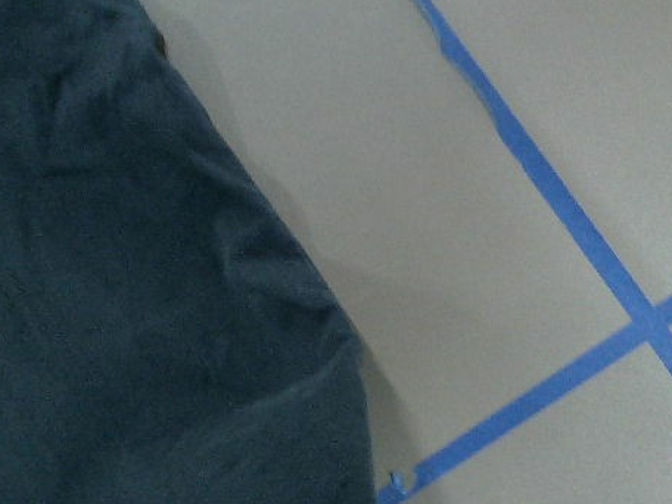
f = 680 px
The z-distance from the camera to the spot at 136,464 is 28.3 cm.
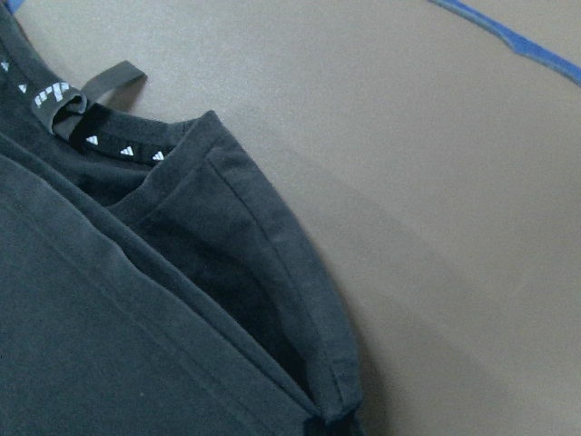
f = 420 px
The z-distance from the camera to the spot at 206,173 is 20.1 cm.
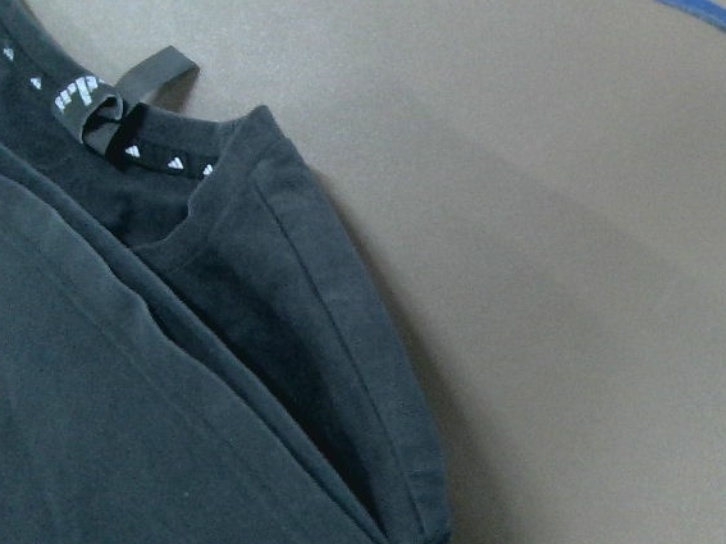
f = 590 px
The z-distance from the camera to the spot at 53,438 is 23.3 cm.
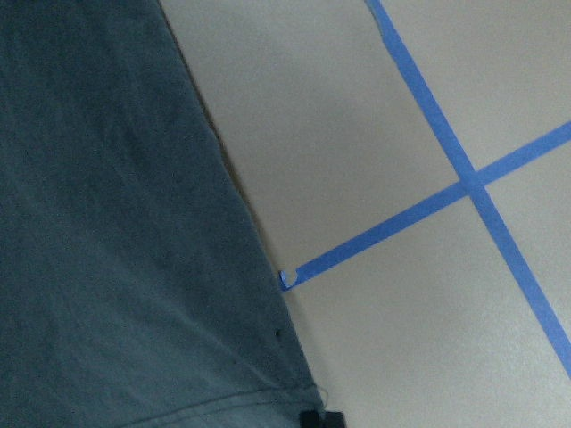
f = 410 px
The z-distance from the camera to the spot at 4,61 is 25.6 cm.
